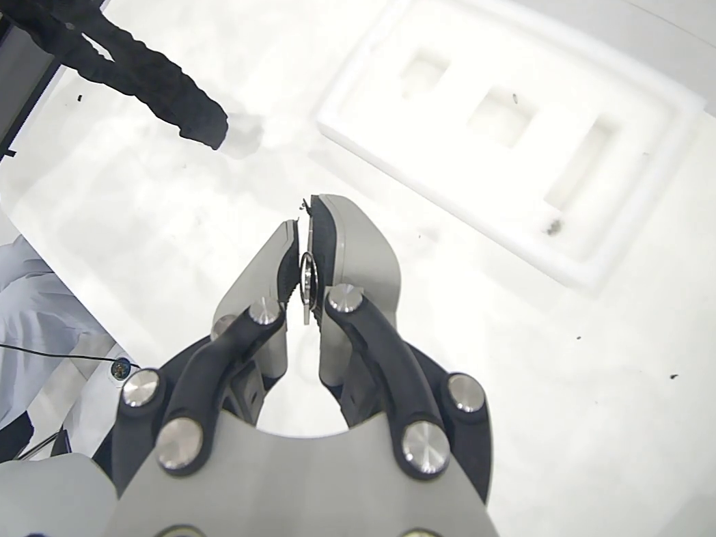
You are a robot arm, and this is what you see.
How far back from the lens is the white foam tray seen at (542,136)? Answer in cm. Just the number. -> 30.6
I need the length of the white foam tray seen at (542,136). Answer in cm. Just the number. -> 32.3
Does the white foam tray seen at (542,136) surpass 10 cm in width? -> yes
